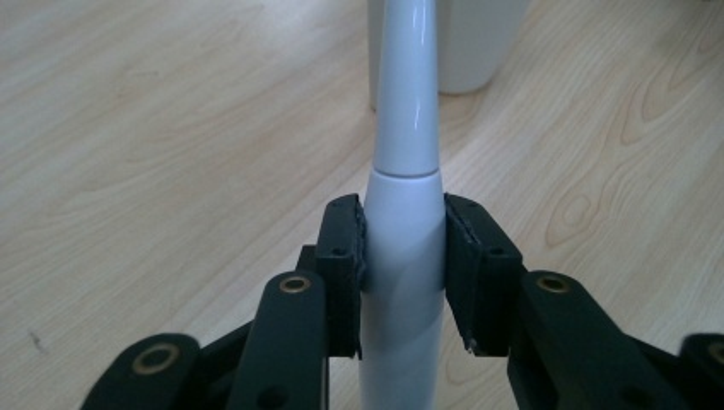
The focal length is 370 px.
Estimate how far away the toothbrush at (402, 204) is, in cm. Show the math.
Physical size ≈ 2.0 cm
Edges: (364, 204), (443, 205)
Size in the image = √((443 − 364)² + (205 − 204)²) = 79 px
Distance = focal length × physical size ÷ size in the image = 370 × 2.0 ÷ 79 = 9.4 cm
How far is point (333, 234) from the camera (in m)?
0.084
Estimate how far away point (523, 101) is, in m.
0.264
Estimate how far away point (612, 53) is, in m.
0.283
